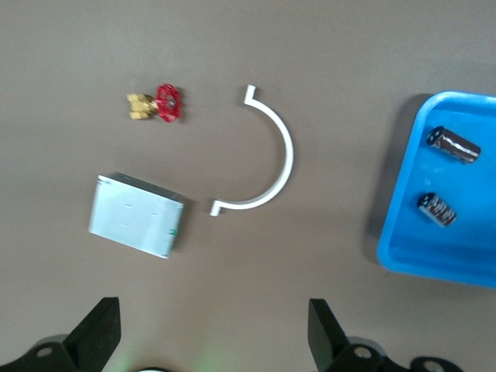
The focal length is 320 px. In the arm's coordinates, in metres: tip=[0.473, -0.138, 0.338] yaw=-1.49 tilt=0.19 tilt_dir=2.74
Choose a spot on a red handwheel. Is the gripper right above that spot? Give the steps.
Red handwheel: at (168, 96)
Where the gripper would land: (246, 179)
Offset right in the picture ≈ -0.103 m
Offset up in the picture ≈ 0.123 m
Picture right, in the arm's axes = (cos(yaw), sin(yaw)) = (cos(-1.49), sin(-1.49)) = (0.081, -0.997)
Picture up, in the arm's axes = (-sin(yaw), cos(yaw)) = (0.997, 0.081)
Move = offset right · picture right + offset up · picture up = -0.103 · (0.081, -0.997) + 0.123 · (0.997, 0.081) = (0.114, 0.113) m
Target = tip + move = (0.473, -0.138) + (0.114, 0.113) = (0.587, -0.025) m
Length of the move = √(0.114² + 0.113²) = 0.161 m
Lined up (within 0.02 m)? 0.161 ≥ 0.02, so no
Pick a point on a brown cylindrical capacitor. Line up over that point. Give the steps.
Brown cylindrical capacitor: at (441, 139)
Where the gripper would land: (246, 179)
Offset right in the picture ≈ 0.263 m
Offset up in the picture ≈ 0.062 m
Picture right, in the arm's axes = (cos(yaw), sin(yaw)) = (cos(-1.49), sin(-1.49)) = (0.081, -0.997)
Picture up, in the arm's axes = (-sin(yaw), cos(yaw)) = (0.997, 0.081)
Move = offset right · picture right + offset up · picture up = 0.263 · (0.081, -0.997) + 0.062 · (0.997, 0.081) = (0.083, -0.257) m
Target = tip + move = (0.473, -0.138) + (0.083, -0.257) = (0.556, -0.395) m
Length of the move = √(0.083² + (-0.257)²) = 0.270 m
Lined up before the move (within 0.02 m)? 0.270 ≥ 0.02, so no
